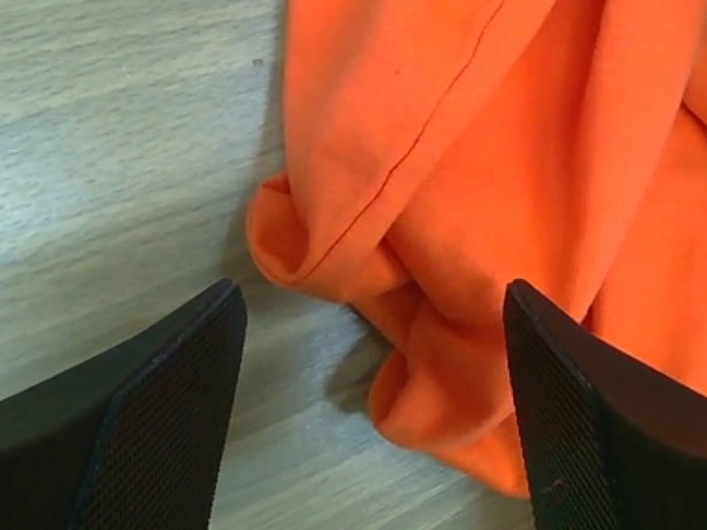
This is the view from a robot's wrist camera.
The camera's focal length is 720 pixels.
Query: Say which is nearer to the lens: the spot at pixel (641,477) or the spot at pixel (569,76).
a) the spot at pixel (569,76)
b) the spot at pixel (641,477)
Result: b)
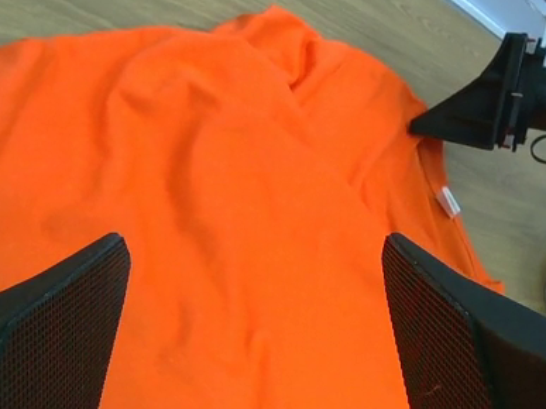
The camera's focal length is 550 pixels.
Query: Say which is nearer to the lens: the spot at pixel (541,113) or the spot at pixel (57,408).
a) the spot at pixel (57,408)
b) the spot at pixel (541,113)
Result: a)
